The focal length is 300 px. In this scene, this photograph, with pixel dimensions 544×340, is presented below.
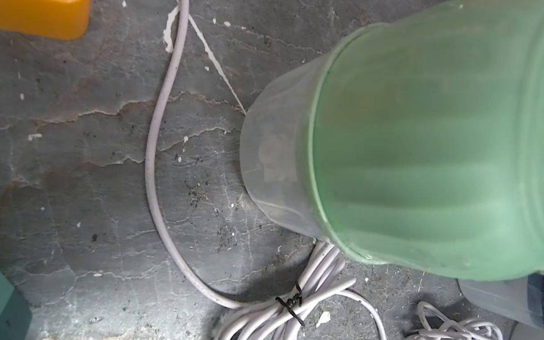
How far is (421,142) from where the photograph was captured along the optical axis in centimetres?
8.3

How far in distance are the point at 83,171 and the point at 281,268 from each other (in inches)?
4.67

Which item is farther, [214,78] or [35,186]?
[214,78]

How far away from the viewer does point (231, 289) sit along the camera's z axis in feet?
0.520

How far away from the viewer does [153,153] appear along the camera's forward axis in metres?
0.133

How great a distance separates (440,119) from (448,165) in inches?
0.41

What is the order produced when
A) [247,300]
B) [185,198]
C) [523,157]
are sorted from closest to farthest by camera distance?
[523,157] < [185,198] < [247,300]

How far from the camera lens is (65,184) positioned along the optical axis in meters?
0.112

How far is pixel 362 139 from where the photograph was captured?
0.092 meters

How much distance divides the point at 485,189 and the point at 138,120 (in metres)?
0.124

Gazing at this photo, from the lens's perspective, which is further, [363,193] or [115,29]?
[115,29]

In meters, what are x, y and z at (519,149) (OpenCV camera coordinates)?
(0.054, -0.004, 0.078)

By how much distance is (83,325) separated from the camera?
11.4 centimetres

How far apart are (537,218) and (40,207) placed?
15.6cm

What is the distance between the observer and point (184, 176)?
14.3 cm

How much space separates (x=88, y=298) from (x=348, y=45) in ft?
0.450

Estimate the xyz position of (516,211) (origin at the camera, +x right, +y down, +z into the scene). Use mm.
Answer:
(55, 9, 78)

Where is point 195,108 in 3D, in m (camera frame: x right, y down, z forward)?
(-0.038, -0.028, 0.147)

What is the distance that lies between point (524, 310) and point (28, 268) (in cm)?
34.0

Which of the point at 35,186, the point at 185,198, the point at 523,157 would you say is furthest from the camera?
the point at 185,198

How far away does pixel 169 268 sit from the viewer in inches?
5.43

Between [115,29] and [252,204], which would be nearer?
[115,29]

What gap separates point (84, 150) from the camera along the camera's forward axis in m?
0.117
